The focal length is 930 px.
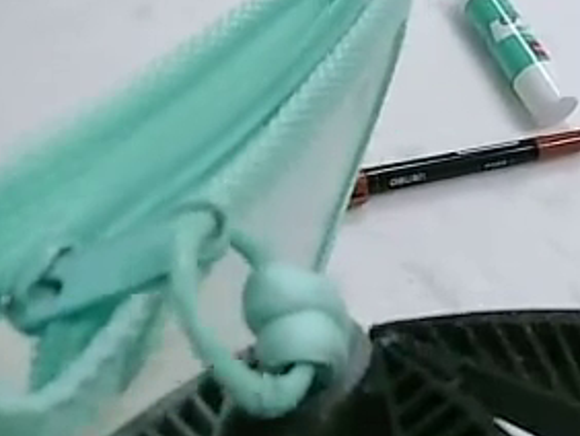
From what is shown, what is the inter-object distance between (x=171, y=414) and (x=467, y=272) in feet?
0.830

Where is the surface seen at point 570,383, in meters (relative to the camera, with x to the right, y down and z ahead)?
(0.039, 0.023, 0.129)

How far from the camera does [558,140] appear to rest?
370mm

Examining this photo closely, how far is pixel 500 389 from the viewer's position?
135 millimetres

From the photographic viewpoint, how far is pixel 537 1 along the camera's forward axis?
0.423 metres

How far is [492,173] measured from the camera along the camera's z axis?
0.375 meters

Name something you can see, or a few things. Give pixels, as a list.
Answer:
- single pouch (147,177)

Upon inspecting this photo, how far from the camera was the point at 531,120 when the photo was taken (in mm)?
387

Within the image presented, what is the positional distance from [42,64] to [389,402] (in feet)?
1.091

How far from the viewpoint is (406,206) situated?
0.370 meters

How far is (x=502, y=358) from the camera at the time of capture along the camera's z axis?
0.448ft

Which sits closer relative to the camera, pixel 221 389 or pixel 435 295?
pixel 221 389

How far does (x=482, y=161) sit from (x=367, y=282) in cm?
6.9

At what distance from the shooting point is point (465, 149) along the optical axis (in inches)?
14.95

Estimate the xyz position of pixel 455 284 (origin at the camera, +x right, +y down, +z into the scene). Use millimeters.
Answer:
(63, 26, 351)

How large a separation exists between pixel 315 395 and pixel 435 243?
0.245m

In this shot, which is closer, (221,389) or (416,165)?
(221,389)

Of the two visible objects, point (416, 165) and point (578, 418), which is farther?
point (416, 165)
